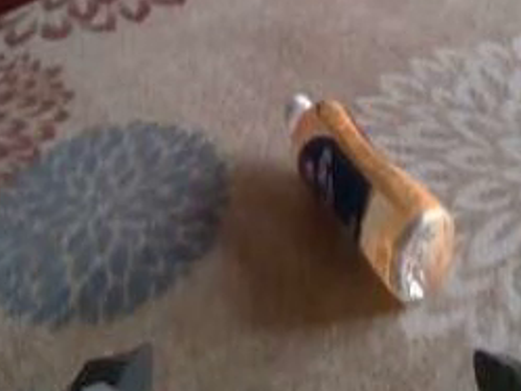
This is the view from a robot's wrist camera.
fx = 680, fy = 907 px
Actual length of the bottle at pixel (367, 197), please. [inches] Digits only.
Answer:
8.0
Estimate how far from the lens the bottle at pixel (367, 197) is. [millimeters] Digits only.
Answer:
534
